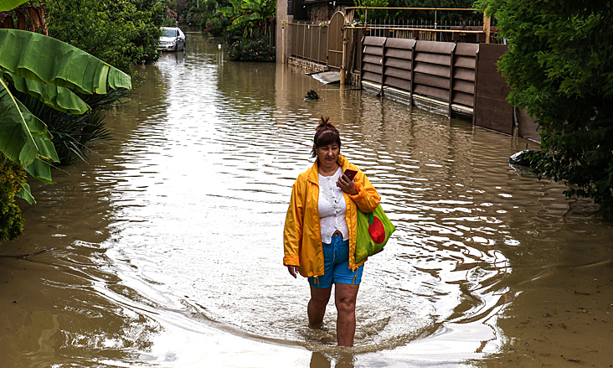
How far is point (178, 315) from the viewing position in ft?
19.1

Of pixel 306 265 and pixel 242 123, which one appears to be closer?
pixel 306 265

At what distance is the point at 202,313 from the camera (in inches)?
231

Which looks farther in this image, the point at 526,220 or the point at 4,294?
the point at 526,220

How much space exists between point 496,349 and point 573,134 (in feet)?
12.2

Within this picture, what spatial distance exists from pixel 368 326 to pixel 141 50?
11.6 m

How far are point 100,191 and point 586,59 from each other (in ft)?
20.4

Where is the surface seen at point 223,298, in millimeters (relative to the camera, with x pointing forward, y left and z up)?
(6253, 714, -974)

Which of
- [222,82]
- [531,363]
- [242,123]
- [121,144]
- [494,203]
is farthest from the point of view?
[222,82]

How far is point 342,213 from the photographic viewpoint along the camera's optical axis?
16.7 feet

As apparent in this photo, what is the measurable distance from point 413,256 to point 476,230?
119 centimetres

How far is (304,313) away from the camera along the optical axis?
19.5 ft

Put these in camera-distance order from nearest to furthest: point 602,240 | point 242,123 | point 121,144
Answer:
point 602,240
point 121,144
point 242,123

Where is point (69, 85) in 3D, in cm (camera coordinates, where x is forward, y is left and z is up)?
(624, 205, 85)

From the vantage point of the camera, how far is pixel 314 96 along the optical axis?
71.8ft

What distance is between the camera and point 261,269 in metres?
6.98

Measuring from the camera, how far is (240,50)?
1673 inches

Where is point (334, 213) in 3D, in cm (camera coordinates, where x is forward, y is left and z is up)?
(508, -19, -20)

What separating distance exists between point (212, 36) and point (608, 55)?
7339 cm

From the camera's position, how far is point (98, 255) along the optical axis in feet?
23.5

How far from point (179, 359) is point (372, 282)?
7.55ft

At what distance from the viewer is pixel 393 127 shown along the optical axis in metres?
16.1

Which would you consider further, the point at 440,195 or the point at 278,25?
the point at 278,25
